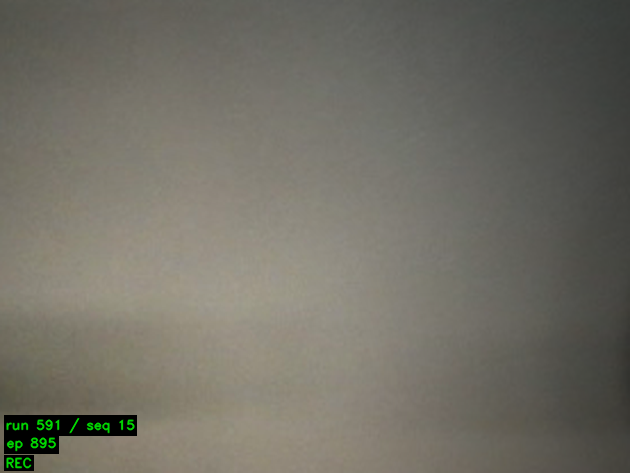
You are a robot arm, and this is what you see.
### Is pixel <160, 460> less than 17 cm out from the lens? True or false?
False

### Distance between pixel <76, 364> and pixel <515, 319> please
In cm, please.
15.0 cm

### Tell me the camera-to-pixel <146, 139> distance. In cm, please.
27.6 cm

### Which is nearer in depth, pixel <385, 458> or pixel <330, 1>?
Pixel <330, 1>

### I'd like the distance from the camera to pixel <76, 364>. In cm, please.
29.5 cm

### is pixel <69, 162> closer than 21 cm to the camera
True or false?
False

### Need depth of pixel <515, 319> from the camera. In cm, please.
30.4 cm

